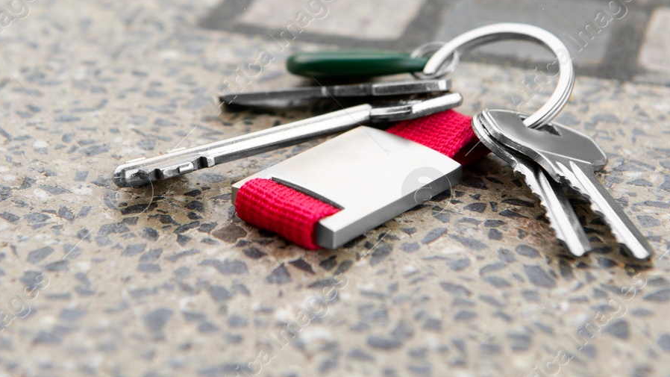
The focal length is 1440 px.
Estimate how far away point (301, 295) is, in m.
0.272
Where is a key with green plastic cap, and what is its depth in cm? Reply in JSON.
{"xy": [362, 63], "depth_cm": 31.6}
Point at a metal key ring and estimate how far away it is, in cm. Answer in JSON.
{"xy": [515, 35], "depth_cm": 31.7}
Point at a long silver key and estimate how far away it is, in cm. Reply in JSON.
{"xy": [274, 139], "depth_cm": 29.8}
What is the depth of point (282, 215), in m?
0.281
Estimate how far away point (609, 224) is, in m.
0.279
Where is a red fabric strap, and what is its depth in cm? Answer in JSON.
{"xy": [310, 210], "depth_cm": 27.9}
